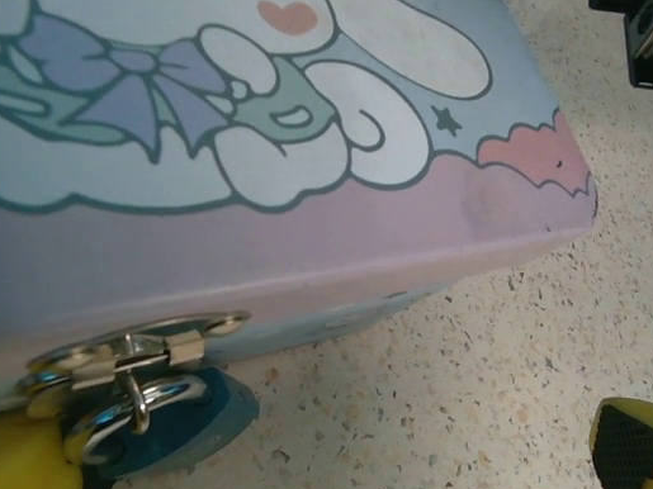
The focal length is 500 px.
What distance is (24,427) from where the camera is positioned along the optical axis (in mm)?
78

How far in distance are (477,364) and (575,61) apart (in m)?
0.245

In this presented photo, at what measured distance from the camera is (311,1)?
0.238ft

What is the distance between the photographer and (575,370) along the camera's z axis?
0.604 feet

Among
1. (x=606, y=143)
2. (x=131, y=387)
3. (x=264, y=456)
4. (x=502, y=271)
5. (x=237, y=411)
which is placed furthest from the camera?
(x=606, y=143)

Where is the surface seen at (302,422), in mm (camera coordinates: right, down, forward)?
(-6, 45, 125)

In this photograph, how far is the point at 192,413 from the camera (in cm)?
8.4

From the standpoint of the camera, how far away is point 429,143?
7.3 cm

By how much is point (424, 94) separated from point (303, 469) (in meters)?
0.092

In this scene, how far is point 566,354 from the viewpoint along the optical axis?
0.608ft

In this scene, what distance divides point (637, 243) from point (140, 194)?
27.0cm

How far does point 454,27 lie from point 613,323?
0.572 feet

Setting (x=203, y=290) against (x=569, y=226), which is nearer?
(x=203, y=290)

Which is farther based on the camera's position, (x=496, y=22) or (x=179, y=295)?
(x=496, y=22)

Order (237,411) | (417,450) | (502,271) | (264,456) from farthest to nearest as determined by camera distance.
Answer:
(502,271)
(417,450)
(264,456)
(237,411)

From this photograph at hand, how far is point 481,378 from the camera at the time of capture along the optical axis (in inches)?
6.28

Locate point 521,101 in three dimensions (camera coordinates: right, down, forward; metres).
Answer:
(0.036, -0.026, 0.089)

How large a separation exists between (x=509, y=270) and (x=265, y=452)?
0.118m

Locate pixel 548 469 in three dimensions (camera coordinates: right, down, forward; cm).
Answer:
(7.2, 7.3, 15.7)

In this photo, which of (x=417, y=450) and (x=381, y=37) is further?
(x=417, y=450)

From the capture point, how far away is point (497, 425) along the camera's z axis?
0.155 m

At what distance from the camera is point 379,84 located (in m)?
0.073

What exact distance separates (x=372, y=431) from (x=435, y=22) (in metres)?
0.102
